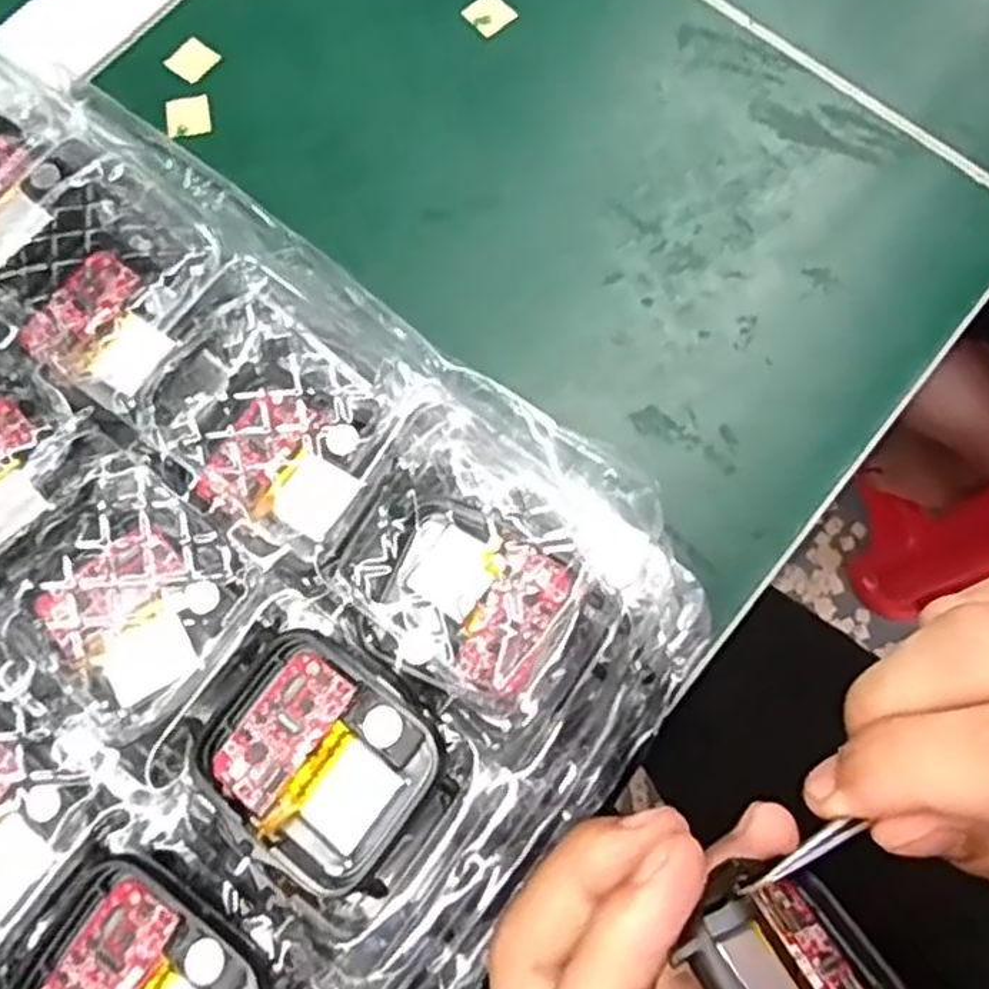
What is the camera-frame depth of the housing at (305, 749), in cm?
17.2
